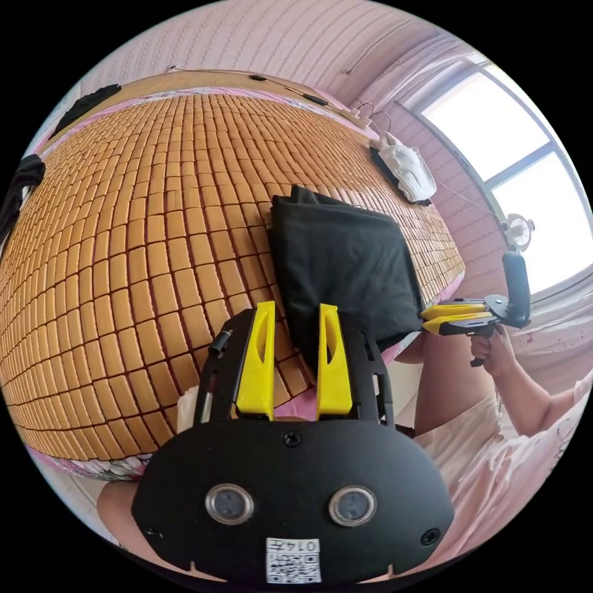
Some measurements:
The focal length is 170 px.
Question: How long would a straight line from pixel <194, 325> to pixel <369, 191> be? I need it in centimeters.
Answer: 47.7cm

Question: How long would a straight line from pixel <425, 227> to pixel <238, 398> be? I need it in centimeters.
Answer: 73.3cm

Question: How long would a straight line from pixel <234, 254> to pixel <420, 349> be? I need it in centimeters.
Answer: 56.0cm

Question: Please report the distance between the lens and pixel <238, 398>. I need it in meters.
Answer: 0.063m

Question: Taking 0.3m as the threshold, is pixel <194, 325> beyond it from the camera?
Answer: no

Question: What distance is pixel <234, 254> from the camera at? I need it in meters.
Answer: 0.189m

